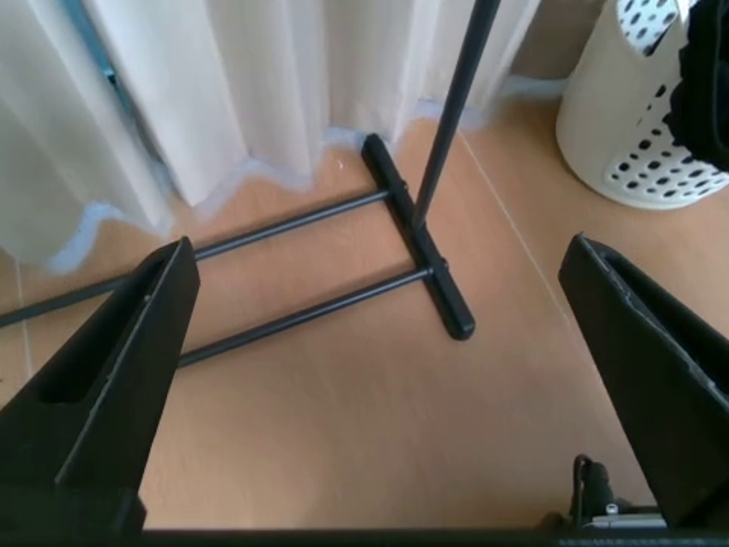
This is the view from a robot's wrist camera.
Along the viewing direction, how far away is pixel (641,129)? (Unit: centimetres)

77 cm

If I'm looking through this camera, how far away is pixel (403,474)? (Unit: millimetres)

732 mm

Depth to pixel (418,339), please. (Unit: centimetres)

82 cm

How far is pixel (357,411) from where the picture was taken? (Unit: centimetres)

76 cm

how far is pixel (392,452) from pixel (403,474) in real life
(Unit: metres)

0.03 m

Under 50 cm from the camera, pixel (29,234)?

no

